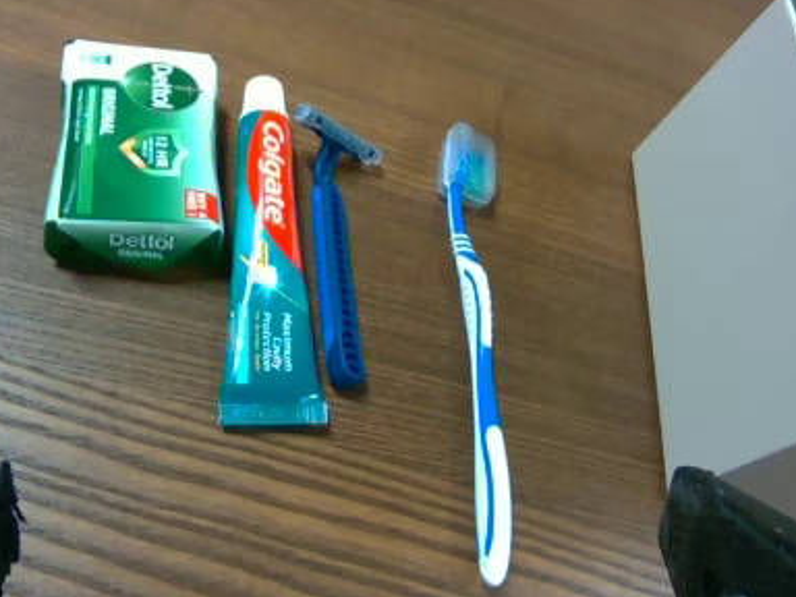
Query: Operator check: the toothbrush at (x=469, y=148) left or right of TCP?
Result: right
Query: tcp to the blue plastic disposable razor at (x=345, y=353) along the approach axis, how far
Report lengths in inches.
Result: about 4.8 inches
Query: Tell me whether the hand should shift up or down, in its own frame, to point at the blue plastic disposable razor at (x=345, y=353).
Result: down
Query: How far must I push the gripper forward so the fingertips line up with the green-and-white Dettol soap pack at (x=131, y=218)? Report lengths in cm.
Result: about 12.6 centimetres
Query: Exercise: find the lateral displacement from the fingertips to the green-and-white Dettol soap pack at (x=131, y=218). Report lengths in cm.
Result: left 6.7 centimetres
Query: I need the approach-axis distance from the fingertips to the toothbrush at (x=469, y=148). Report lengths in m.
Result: about 0.219 metres
